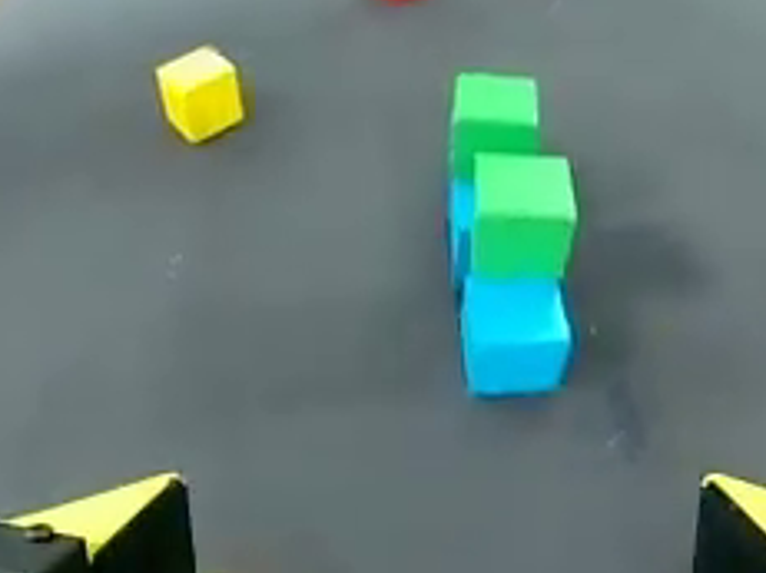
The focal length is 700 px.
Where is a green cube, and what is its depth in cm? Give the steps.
Location: (525, 223)
Edges: (523, 157), (523, 276)
Size in pixels = 276 - 157 = 119 px
Actual size ~ 3.8 cm
Depth = focal length * actual size / size in pixels = 700 * 3.8 / 119 = 22.4 cm
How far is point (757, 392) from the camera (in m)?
0.236
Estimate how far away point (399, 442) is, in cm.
21.7
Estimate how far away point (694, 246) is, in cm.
28.7
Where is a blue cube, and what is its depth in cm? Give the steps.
Location: (518, 332)
Edges: (517, 279), (517, 392)
Size in pixels = 392 - 279 = 113 px
Actual size ~ 3.7 cm
Depth = focal length * actual size / size in pixels = 700 * 3.7 / 113 = 22.9 cm
